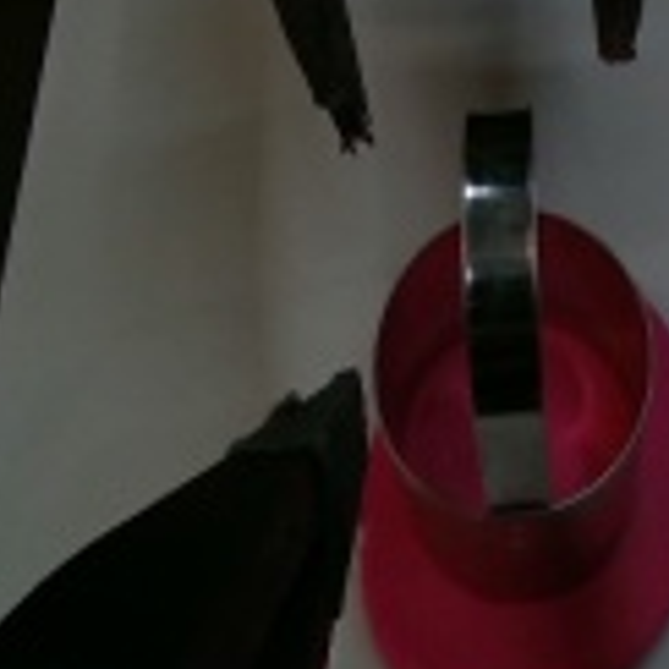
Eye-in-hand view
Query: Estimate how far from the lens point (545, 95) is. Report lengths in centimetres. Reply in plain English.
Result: The z-distance from the camera to point (545, 95) is 26.1 centimetres.
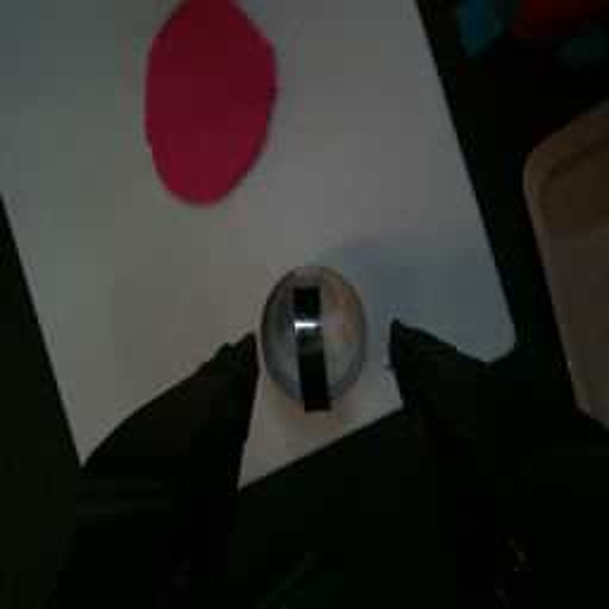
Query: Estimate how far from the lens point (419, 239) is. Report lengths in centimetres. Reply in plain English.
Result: The z-distance from the camera to point (419, 239) is 21.9 centimetres.
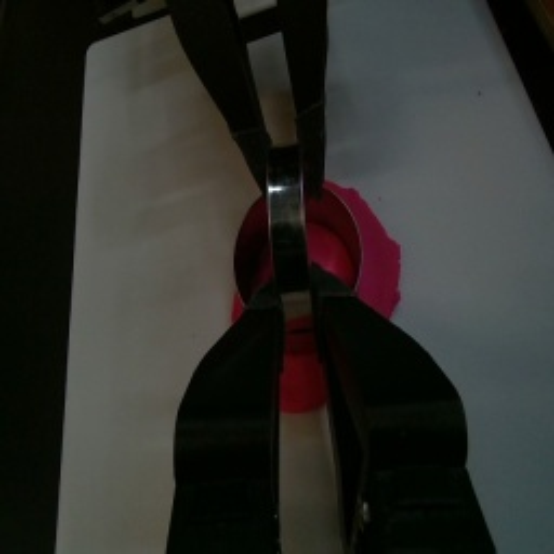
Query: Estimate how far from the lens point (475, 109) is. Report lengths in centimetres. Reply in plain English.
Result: The z-distance from the camera to point (475, 109) is 18.0 centimetres.
